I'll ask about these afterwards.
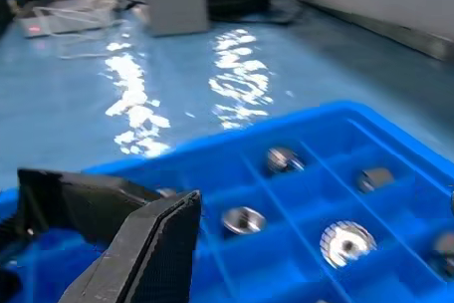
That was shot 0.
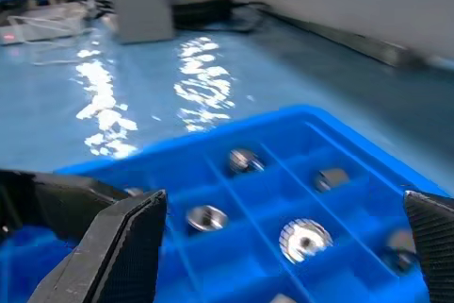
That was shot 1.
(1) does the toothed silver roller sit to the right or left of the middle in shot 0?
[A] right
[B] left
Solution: A
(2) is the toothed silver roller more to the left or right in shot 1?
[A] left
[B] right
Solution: B
